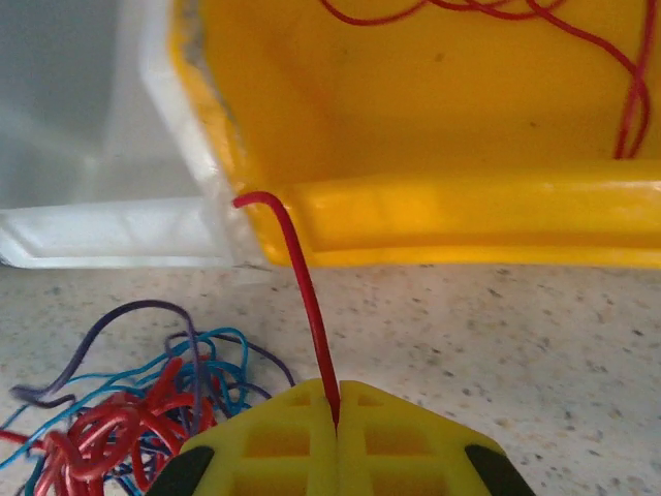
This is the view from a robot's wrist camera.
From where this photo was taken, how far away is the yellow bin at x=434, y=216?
Approximately 10.0 cm
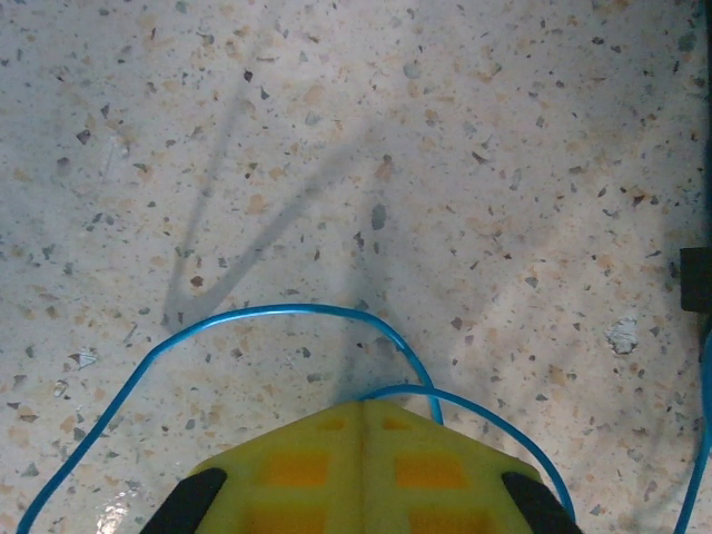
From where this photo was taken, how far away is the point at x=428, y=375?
Approximately 9.6 cm
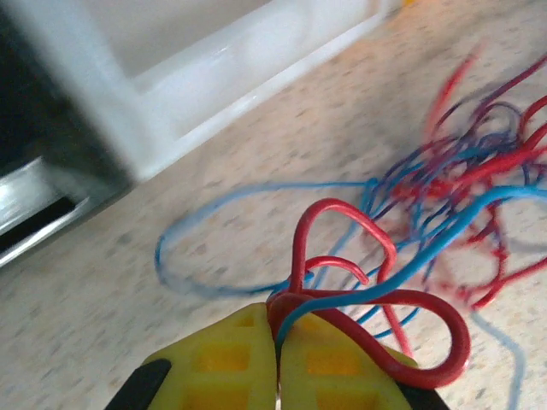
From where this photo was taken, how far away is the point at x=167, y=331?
Approximately 12.6 cm
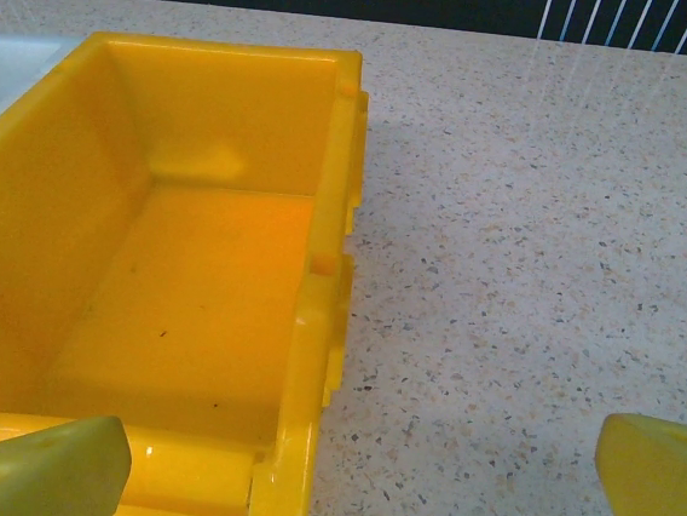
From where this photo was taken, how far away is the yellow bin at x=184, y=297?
Approximately 20.6 cm
